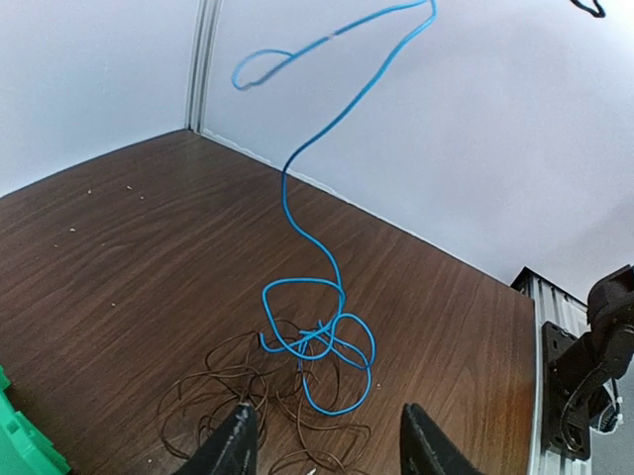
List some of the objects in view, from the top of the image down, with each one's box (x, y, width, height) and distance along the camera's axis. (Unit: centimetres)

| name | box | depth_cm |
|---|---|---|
| blue cable | [232, 0, 205, 417] | 29.3 |
| brown cable | [156, 332, 215, 143] | 24.9 |

